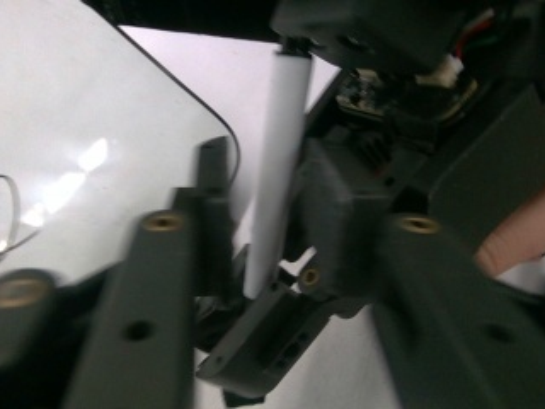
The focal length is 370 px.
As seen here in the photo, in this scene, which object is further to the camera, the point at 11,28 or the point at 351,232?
the point at 11,28

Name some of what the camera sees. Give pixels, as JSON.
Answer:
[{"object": "white marker", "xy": [276, 171]}]

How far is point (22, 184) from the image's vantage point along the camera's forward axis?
0.167 metres

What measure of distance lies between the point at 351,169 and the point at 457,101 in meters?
0.040

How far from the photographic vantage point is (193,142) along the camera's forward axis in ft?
0.760

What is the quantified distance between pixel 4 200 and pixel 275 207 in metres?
0.131

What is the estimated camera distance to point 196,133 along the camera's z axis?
23.6 centimetres

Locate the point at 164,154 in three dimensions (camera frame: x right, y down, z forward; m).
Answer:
(-0.065, -0.030, 0.217)

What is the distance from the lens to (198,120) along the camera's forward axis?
0.240m

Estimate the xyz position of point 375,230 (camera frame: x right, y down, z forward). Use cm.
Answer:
(2.1, 0.5, 7.8)

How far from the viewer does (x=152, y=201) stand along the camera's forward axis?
20.2cm

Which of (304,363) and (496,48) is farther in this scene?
(304,363)

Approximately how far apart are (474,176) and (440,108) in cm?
2.1

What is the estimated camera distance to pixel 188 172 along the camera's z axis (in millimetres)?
221

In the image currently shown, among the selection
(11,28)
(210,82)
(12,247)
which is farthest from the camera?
(210,82)

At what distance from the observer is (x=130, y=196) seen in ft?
0.643

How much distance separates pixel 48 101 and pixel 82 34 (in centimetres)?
5.3

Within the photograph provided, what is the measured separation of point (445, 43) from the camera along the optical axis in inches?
3.71
